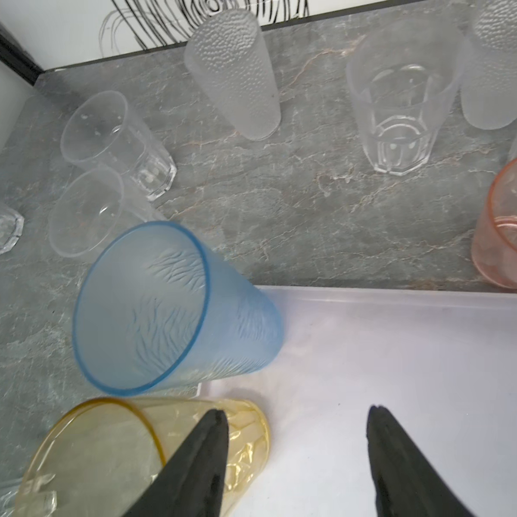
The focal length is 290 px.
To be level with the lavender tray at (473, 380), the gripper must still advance 89 mm.
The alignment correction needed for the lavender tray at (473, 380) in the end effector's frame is 133 mm right and 85 mm down.
